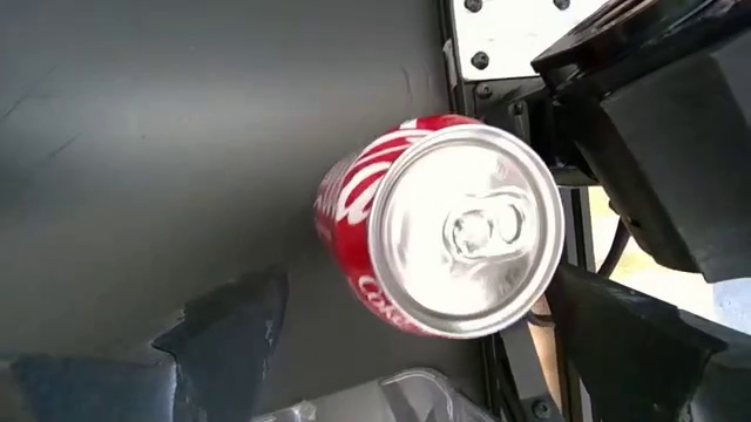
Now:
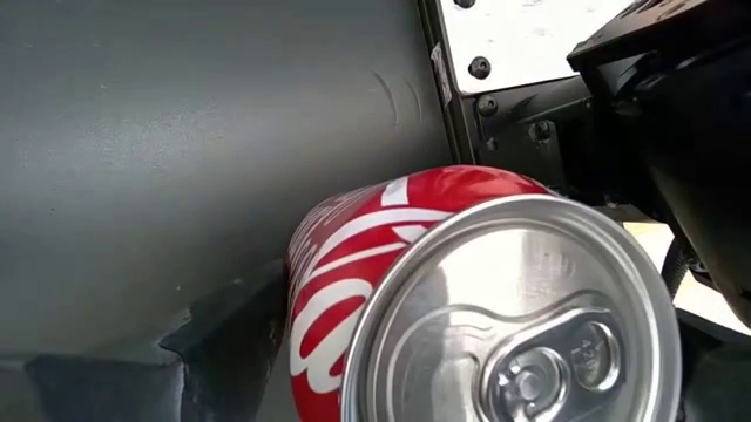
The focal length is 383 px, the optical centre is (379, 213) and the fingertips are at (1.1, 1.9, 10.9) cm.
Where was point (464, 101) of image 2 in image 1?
[465, 86]
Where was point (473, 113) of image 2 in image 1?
[472, 95]
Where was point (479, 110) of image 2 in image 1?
[477, 94]
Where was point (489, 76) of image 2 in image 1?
[487, 68]
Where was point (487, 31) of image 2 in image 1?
[490, 31]
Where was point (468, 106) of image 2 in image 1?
[469, 90]
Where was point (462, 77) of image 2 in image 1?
[466, 67]
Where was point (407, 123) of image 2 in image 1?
[419, 102]
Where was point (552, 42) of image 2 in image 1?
[538, 45]
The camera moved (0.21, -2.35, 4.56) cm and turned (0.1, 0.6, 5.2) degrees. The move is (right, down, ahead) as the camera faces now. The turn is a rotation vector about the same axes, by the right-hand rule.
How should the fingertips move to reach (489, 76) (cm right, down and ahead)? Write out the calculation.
Match in image 1: (487, 68)
Lens distortion: small
Corrected for the turn = (487, 68) rotated by (-0.1, -0.6, -5.2) degrees = (469, 60)
Disparity in x = 469 - 489 = -20 px
Pixels from centre = 469 - 379 = 90 px
Depth = (focal length * move right - pixels from centre * move ahead) / disparity = (383 * 0.21 - 90 * 4.56) / (-20) = (80.43 - 410.4) / (-20) = -329.97 / (-20) = 16.5 cm
Right of the camera = (x - centre x) * depth / focal length = (489 - 379) * 16.5 / 383 = 4.7 cm
Down from the camera = (y - centre y) * depth / focal length = (76 - 213) * 16.5 / 383 = -5.9 cm
From the fingertips = (right, down, depth) - fingertips = (4.7, -5.9, 16.5) - (1.1, 1.9, 10.9) = (3.6, -7.8, 5.6) cm
Between the fingers? no
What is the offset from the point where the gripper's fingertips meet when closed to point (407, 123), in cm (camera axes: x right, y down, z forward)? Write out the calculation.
Match in image 1: (419, 102)
Lens distortion: small
Corrected for the turn = (419, 102) rotated by (-0.1, -0.6, -5.2) degrees = (405, 100)
Disparity in y = 100 - 123 = -23 px
Pixels from centre = 100 - 213 = -113 px
Depth = (focal length * move down - pixels from centre * move ahead) / disparity = (383 * (-2.35) - (-113) * 4.56) / (-23) = (-900.05 - (-515.28)) / (-23) = -384.77 / (-23) = 16.7 cm
Right of the camera = (x - centre x) * depth / focal length = (407 - 379) * 16.7 / 383 = 1.2 cm
Down from the camera = (y - centre y) * depth / focal length = (123 - 213) * 16.7 / 383 = -3.9 cm
From the fingertips = (right, down, depth) - fingertips = (1.2, -3.9, 16.7) - (1.1, 1.9, 10.9) = (0.1, -5.8, 5.8) cm
Between the fingers? no
